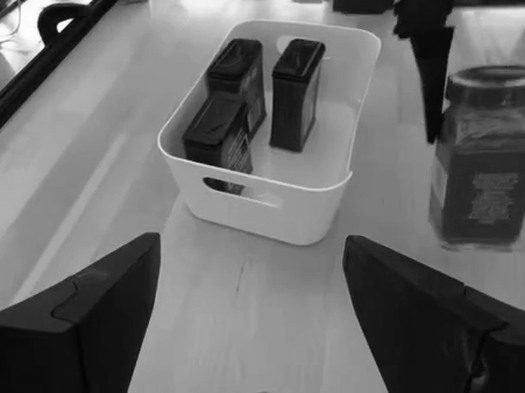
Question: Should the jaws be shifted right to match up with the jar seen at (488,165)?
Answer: yes

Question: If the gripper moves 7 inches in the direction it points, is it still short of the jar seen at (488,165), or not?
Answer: no

